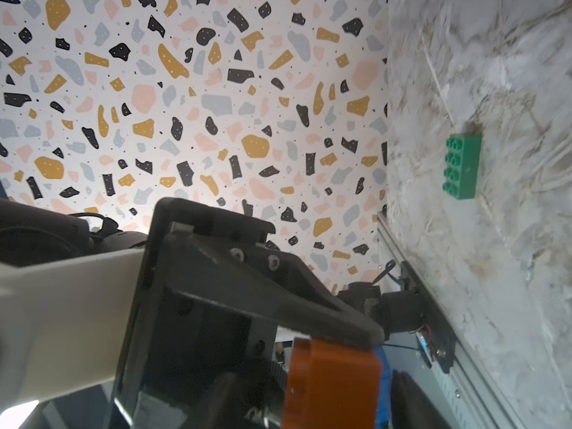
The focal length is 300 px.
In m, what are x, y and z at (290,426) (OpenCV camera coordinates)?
(0.002, 0.054, 0.081)

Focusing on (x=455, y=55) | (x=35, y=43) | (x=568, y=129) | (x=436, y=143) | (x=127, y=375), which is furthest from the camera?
(x=35, y=43)

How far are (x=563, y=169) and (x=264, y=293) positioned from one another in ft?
0.774

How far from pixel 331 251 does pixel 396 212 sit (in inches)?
10.03

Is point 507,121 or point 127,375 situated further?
point 507,121

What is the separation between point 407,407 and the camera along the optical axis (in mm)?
76

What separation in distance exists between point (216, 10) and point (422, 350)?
0.745m

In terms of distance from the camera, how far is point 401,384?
0.084 metres

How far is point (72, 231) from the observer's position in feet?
0.577

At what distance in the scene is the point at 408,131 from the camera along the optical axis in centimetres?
50.0

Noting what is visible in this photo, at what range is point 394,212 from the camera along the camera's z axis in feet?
2.023

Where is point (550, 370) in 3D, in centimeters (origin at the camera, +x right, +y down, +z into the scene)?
(21.9, 12.0, 22.4)

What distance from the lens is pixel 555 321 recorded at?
21.5 centimetres

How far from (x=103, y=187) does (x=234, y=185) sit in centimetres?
31.8

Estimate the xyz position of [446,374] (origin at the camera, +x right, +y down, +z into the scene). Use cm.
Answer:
(23.9, 22.1, 42.0)

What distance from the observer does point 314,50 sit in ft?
2.134

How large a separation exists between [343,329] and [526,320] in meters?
0.261

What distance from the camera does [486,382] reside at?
0.319 m

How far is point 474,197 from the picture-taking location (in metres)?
0.313

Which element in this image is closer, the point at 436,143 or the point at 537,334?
the point at 537,334

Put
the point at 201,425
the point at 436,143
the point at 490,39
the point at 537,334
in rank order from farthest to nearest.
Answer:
the point at 436,143, the point at 490,39, the point at 537,334, the point at 201,425

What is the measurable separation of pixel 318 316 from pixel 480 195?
293 millimetres

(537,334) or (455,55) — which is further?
(455,55)
